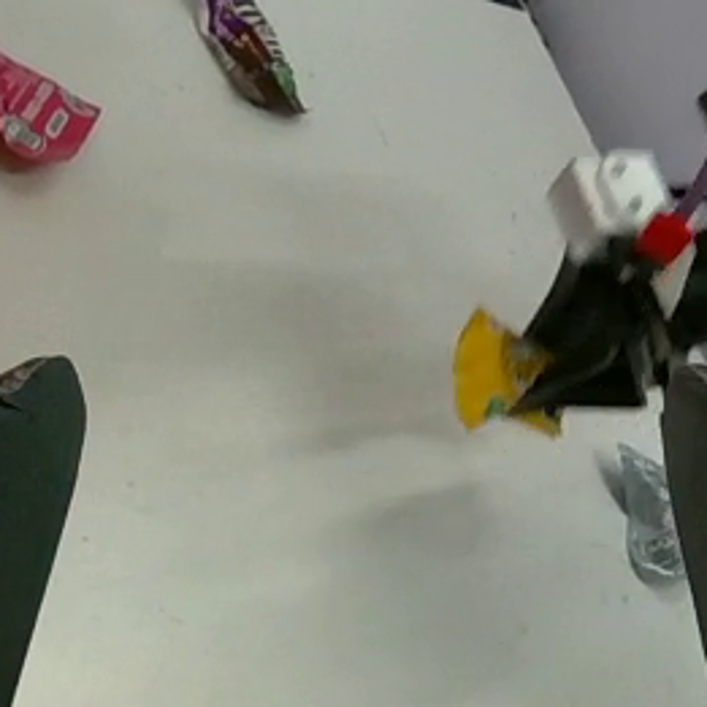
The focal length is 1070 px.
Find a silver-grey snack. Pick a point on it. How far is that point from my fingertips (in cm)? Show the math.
Where the fingertips would meet: at (366, 385), depth ~ 14.9 cm
Silver-grey snack: at (646, 513), depth ~ 72.6 cm
Forward = object depth - fingertip depth = 72.6 - 14.9 = 57.7 cm
Right of the fingertips ~ 17.0 cm
Down from the fingertips ~ 15.3 cm
Straight-line distance = sqrt(forward**2 + right**2 + down**2) = sqrt(57.7**2 + 17.0**2 + 15.3**2) = 62.1 cm
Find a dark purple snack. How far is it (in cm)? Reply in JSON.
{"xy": [253, 39], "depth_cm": 72.4}
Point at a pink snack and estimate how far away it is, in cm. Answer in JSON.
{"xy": [20, 104], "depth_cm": 57.7}
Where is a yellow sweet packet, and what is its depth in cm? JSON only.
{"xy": [499, 372], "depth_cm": 55.9}
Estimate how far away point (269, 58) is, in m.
0.719
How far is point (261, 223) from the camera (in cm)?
66.8
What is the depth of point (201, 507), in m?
0.533
